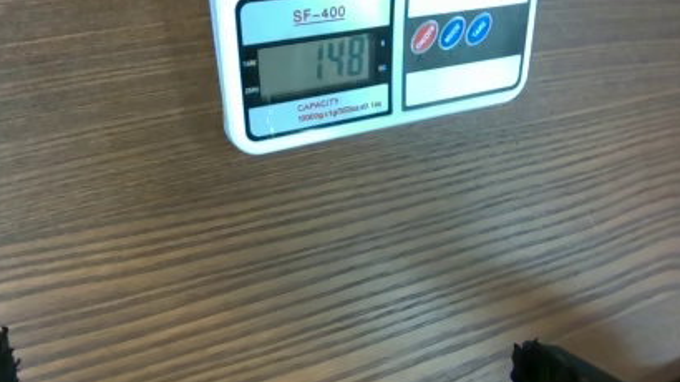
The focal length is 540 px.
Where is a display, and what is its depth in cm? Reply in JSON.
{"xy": [304, 67], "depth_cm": 21.2}
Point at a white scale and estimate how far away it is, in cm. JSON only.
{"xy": [374, 0], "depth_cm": 21.3}
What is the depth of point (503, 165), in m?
0.288
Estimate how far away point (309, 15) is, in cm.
20.5
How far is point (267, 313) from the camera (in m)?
0.256
